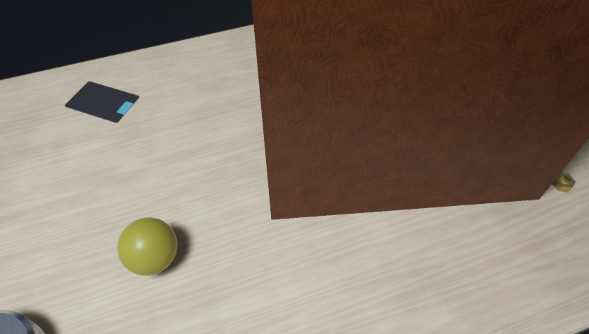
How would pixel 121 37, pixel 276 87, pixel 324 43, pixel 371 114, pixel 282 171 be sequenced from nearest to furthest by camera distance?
1. pixel 324 43
2. pixel 276 87
3. pixel 371 114
4. pixel 282 171
5. pixel 121 37

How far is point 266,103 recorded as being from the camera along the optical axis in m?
0.345

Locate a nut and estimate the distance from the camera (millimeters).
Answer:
(565, 179), 513 millimeters

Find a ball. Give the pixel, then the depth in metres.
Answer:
(147, 246), 0.410 metres

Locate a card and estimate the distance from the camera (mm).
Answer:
(102, 101), 599 mm

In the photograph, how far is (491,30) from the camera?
308 mm

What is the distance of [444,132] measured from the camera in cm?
39.2

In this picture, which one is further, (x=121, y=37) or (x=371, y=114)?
(x=121, y=37)

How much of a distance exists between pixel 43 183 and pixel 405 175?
16.30 inches

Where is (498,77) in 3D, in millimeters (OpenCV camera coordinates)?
(160, -70, 344)

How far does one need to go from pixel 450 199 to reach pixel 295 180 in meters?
0.180

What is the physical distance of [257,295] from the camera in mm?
435

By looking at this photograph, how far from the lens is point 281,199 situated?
0.456 m

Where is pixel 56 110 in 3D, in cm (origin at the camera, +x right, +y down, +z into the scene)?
(-31.9, -7.5, 59.0)

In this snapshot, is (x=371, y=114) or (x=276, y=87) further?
(x=371, y=114)

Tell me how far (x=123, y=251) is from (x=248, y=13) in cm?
163.3

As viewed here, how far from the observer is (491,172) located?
0.450 metres

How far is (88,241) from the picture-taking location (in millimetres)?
472

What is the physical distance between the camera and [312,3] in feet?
0.915

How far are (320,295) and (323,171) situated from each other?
12.3 centimetres
